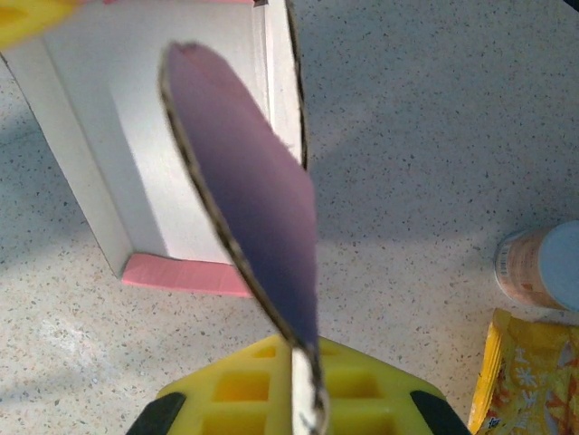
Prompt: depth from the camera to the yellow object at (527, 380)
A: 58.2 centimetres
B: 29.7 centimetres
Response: B: 29.7 centimetres

